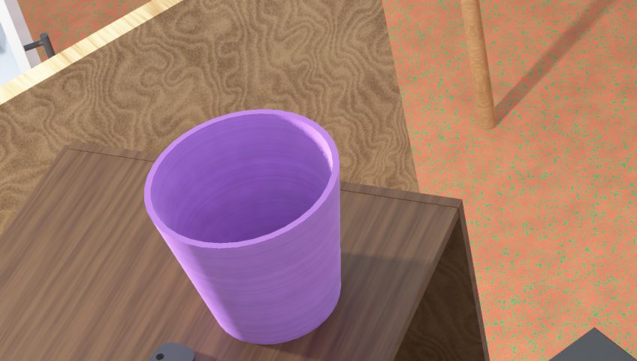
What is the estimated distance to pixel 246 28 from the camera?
1287 millimetres

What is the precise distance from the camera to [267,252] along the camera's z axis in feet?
2.161

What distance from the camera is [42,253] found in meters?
0.787

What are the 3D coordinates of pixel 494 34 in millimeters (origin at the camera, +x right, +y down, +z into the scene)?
(305, -253, 2702)

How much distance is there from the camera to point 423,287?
0.725 metres

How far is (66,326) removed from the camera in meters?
0.747

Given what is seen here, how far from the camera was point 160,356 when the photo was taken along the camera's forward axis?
720mm

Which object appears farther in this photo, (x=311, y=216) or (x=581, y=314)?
(x=581, y=314)

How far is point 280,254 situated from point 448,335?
19.4cm

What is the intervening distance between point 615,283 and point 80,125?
1.195 m

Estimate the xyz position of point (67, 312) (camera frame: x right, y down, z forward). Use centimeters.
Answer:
(-12.1, 6.4, 75.4)

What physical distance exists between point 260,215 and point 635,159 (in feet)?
5.746

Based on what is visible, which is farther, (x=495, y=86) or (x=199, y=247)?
(x=495, y=86)

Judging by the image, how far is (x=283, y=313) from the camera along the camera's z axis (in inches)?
27.39

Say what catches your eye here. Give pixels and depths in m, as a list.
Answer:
- cup (249,200): 0.739 m

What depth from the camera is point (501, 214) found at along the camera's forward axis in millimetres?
2383

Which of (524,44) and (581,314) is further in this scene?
(524,44)

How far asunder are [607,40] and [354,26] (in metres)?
1.358
